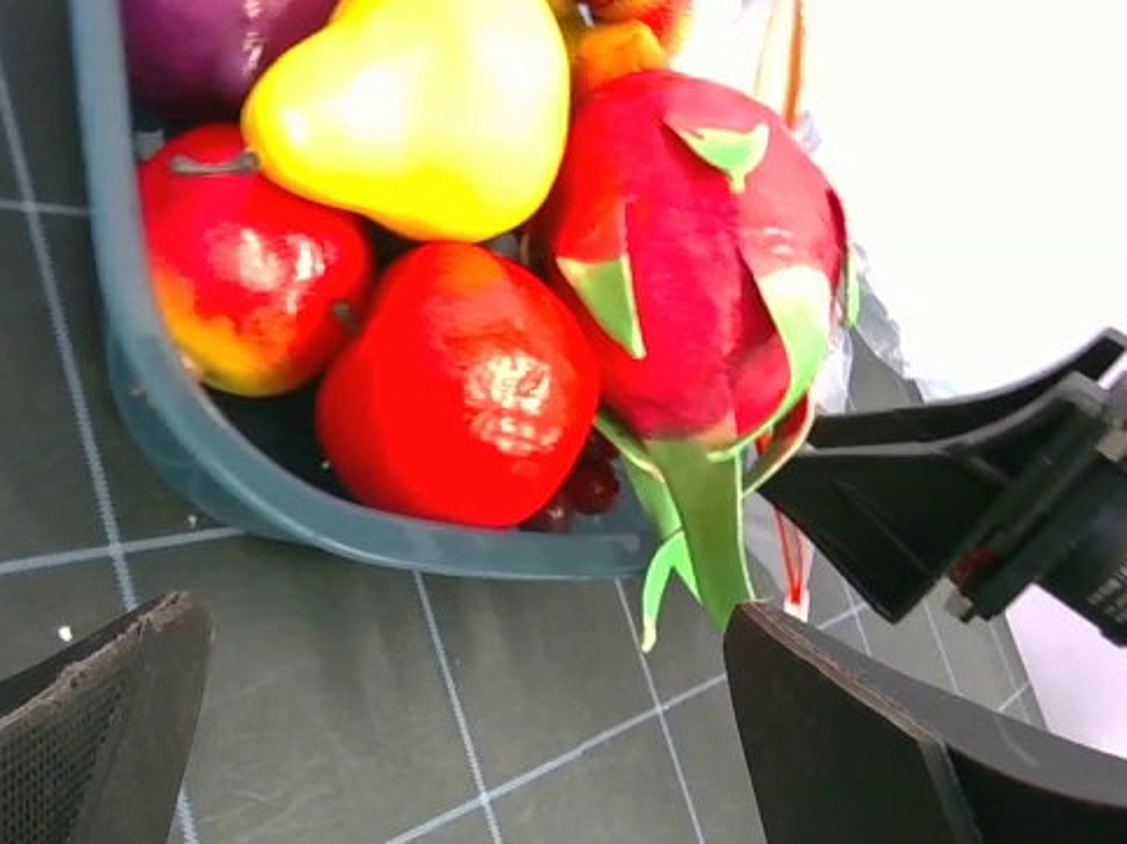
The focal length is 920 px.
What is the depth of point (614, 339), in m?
0.25
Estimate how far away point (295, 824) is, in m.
0.27
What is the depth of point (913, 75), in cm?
76.5
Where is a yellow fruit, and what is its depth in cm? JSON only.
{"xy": [418, 115], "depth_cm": 21.6}
